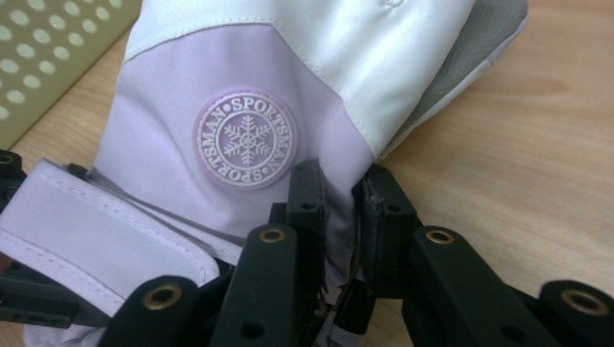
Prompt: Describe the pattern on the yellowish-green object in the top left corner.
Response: Rows of round holes or dots

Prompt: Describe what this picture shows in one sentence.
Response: Black gripper fingers are at a pale lilac and white fabric item, which looks like a winter glove with a round snowflake emblem, above a wood-grain surface.

Prompt: To pick up the round snowflake badge near 246,139, how wide is it across? I need it in centimetres.
Response: 2.7 cm

